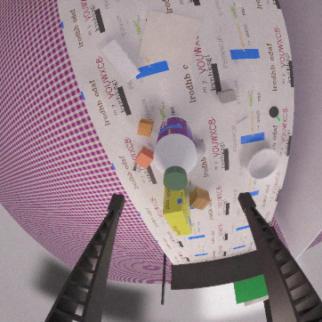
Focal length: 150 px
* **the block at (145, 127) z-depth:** 31.2 cm
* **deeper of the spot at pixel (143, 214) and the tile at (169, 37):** the spot at pixel (143, 214)
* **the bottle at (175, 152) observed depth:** 20.4 cm
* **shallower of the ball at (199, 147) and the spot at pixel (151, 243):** the ball at (199, 147)
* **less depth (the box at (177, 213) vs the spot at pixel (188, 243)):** the box at (177, 213)
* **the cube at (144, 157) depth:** 34.6 cm
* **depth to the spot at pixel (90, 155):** 127.1 cm
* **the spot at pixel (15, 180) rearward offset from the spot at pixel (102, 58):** 137.4 cm
